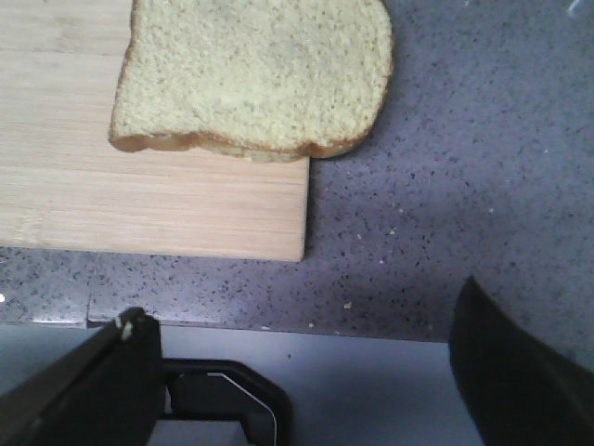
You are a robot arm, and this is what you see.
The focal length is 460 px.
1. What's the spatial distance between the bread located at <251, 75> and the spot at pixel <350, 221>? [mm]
97 millimeters.
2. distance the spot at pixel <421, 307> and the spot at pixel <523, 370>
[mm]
173 millimeters.
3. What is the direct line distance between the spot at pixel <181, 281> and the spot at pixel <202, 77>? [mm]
111 millimeters.
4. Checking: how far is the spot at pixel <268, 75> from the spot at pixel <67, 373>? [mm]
191 millimeters.
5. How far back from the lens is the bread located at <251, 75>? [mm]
242 millimeters.
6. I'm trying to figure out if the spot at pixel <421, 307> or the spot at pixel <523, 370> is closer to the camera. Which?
The spot at pixel <523, 370>.
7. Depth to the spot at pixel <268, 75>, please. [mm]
242 millimeters.
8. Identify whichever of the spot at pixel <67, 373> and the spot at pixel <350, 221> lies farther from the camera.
The spot at pixel <350, 221>.
